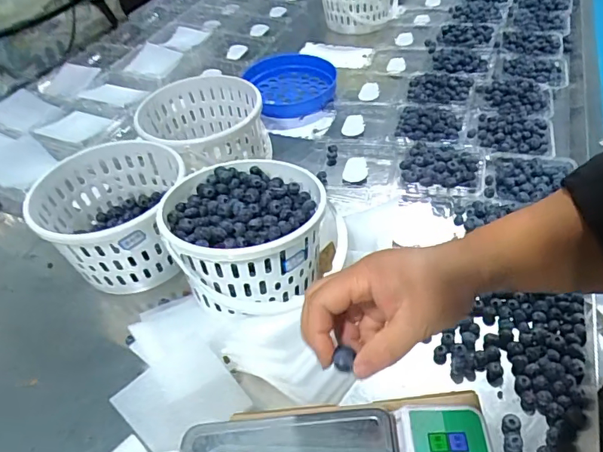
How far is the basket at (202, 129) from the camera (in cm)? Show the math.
Edge pixels: (133, 125), (264, 126)
Physical span ≈ 20.1 cm
Apparent span = √((264 − 133)² + (126 − 125)²) = 131 px
Focal length ≈ 480 px
Distance from the camera = focal length × physical span ÷ apparent span = 480 × 20.1 ÷ 131 = 73.6 cm
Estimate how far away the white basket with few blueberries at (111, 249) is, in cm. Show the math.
Edge pixels: (38, 180), (182, 179)
Physical span ≈ 18.3 cm
Apparent span = √((182 − 38)² + (180 − 179)²) = 144 px
Distance from the camera = focal length × physical span ÷ apparent span = 480 × 18.3 ÷ 144 = 61.0 cm
